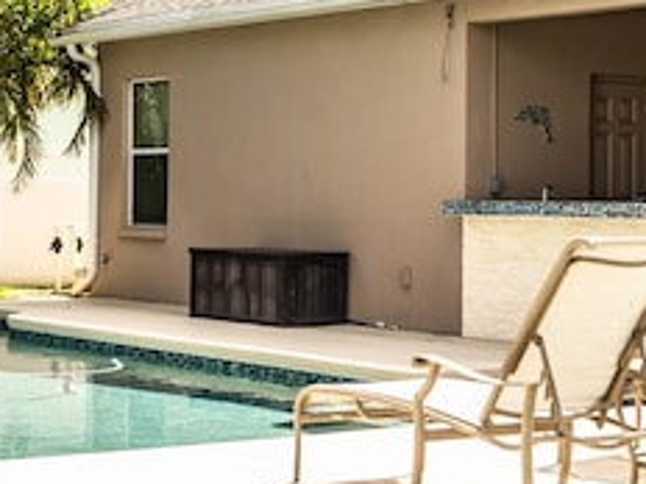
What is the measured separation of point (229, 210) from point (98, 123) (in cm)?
268

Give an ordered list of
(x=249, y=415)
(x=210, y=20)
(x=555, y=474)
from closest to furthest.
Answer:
1. (x=555, y=474)
2. (x=249, y=415)
3. (x=210, y=20)

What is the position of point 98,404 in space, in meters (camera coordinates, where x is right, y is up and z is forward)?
(-1.55, -1.12, 11.65)

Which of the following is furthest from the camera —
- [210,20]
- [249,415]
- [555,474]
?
[210,20]

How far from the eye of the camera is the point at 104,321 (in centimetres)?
1575

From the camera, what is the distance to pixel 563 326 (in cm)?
624

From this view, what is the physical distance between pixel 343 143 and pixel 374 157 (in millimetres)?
461

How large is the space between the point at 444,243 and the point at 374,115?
4.87 ft

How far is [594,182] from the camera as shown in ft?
50.6

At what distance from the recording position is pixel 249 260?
1563 cm

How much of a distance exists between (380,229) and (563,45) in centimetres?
238

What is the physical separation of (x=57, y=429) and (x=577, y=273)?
526 cm

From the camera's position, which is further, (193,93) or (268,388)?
(193,93)

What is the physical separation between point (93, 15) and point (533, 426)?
44.7 ft

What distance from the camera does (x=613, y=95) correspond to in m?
15.7

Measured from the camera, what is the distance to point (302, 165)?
1613cm

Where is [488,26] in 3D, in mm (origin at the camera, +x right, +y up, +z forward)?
(1443, 1878, 14407)

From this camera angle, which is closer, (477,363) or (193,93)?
(477,363)

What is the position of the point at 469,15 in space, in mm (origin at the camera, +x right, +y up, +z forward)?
(1256, 1948, 14208)

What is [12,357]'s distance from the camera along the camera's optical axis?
1492 cm

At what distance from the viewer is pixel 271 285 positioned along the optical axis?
15.4 m

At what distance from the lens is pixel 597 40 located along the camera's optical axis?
15.5m

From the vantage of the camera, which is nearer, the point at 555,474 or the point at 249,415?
the point at 555,474
